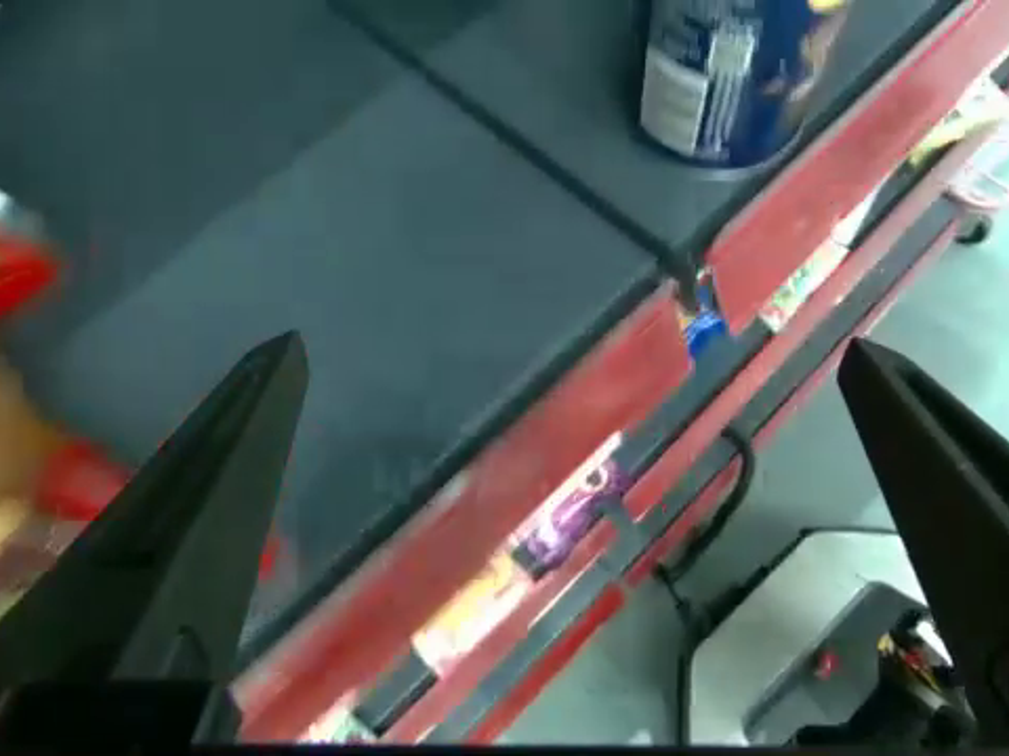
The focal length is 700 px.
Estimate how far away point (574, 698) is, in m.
1.004
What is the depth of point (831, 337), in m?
1.119
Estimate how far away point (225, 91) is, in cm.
29.5
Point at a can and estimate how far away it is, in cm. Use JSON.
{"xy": [734, 53], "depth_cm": 21.3}
